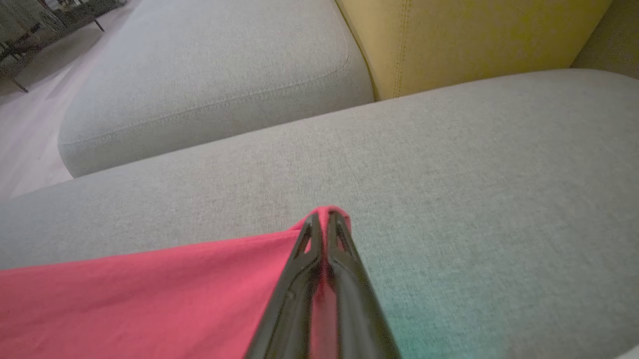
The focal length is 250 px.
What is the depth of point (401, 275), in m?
0.14
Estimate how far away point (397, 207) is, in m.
0.16
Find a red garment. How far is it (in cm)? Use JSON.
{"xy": [72, 307], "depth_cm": 15.7}
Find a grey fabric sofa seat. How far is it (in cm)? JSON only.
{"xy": [218, 69], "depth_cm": 36.4}
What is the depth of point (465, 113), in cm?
21.4
